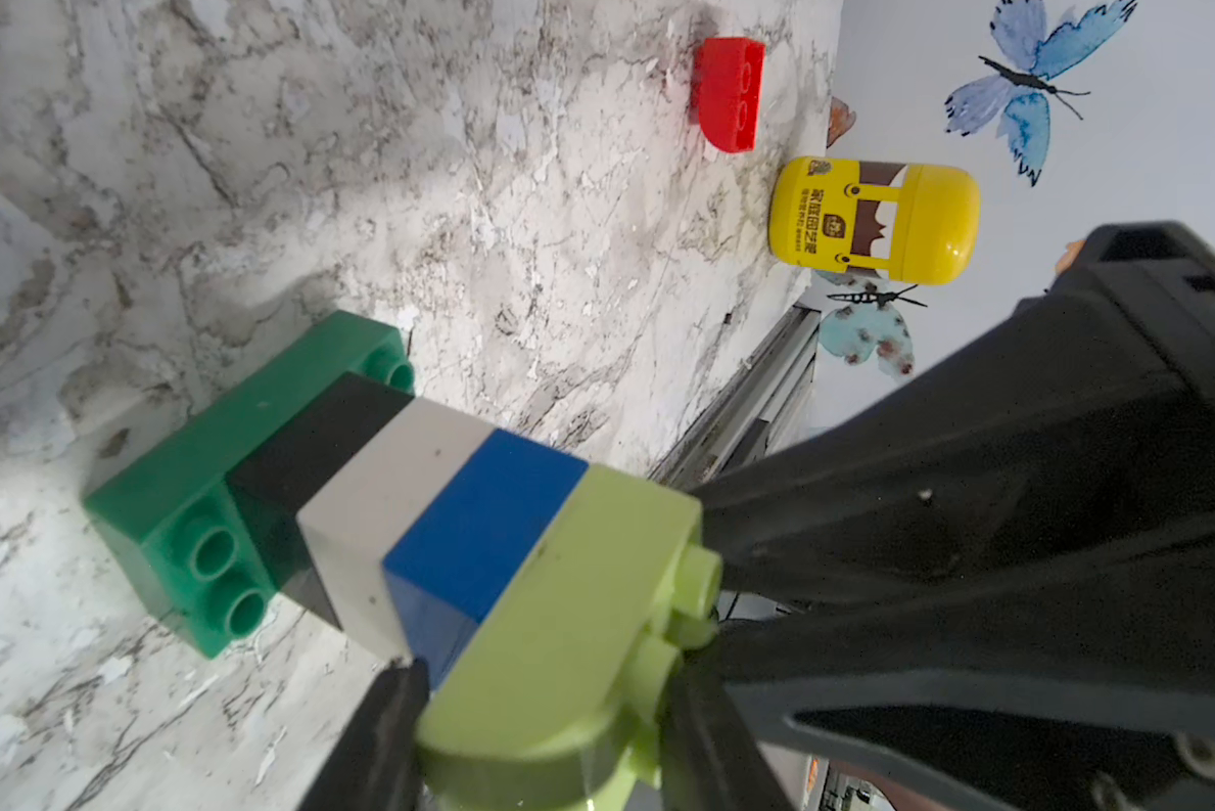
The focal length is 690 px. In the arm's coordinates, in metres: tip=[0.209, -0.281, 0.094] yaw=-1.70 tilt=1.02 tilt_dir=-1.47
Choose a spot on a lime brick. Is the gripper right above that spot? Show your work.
Lime brick: pixel (562, 638)
Where the gripper would land: (351, 603)
Error right in the image ≈ -0.003 m
Error up in the image ≈ 0.014 m, after correcting for the viewing angle (in raw pixels, the point is below the landing spot)
Image right, in the arm's axes = (cos(yaw), sin(yaw)) = (cos(-1.70), sin(-1.70)) = (-0.129, -0.992)
Image up, in the arm's axes = (-sin(yaw), cos(yaw)) = (0.992, -0.129)
Move = error right · image right + error up · image up = -0.003 · (-0.129, -0.992) + 0.014 · (0.992, -0.129) = (0.014, 0.001) m
New position = tip + move = (0.209, -0.281) + (0.014, 0.001) = (0.223, -0.280) m
Distance to move = √(0.014² + 0.001²) = 0.014 m
Lined up (within 0.02 m)? 0.014 < 0.02, so yes
